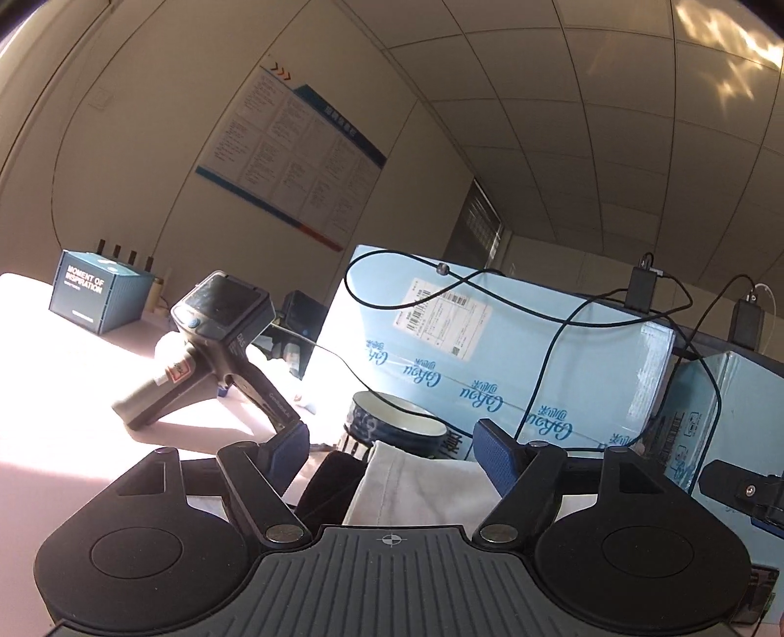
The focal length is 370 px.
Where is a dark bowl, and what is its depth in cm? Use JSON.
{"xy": [392, 429], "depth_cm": 35.3}
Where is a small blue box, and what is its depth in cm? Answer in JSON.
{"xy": [98, 294], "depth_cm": 39.0}
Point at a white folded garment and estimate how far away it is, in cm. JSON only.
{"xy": [422, 489], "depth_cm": 16.8}
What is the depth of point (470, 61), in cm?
178.0
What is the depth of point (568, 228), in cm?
349.3
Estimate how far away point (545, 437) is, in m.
0.359
